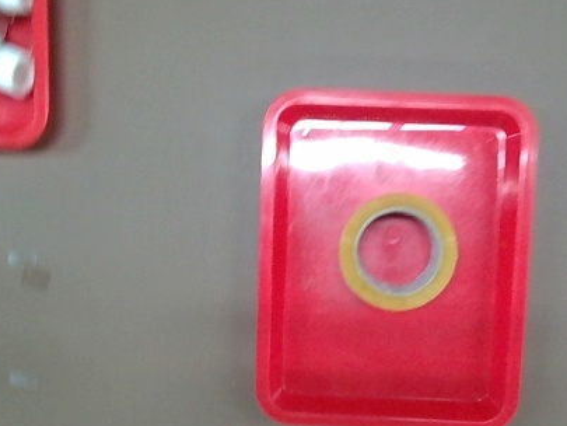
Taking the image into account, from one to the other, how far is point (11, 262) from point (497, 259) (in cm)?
51.2

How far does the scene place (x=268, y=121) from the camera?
0.536 metres

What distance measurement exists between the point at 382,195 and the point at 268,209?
118mm

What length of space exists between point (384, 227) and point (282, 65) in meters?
0.195

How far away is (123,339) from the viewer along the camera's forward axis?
0.589 m

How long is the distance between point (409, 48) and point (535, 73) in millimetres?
129

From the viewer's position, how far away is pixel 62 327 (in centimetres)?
59.8

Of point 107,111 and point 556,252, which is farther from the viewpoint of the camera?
point 107,111

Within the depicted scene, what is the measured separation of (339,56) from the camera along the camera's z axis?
1.830 feet

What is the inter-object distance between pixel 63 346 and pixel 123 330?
69 mm

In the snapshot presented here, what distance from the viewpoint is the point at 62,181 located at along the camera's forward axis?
597 millimetres

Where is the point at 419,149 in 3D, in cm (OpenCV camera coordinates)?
(13.9, -6.5, 54.7)

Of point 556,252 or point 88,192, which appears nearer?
point 556,252

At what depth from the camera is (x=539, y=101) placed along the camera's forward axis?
531 millimetres

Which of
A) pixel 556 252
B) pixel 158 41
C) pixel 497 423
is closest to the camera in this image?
pixel 497 423

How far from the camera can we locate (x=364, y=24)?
1.819ft

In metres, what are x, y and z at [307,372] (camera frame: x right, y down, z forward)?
(0.025, 0.168, 0.563)

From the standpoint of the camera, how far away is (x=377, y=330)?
55.3 cm

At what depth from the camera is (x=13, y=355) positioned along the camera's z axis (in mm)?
605

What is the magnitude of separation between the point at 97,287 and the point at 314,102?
0.982 ft

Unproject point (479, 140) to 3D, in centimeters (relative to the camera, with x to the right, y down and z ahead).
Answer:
(19.9, -7.3, 53.9)

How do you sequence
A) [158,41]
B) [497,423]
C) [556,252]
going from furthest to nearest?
[158,41] → [556,252] → [497,423]

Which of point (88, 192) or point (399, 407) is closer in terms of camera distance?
point (399, 407)
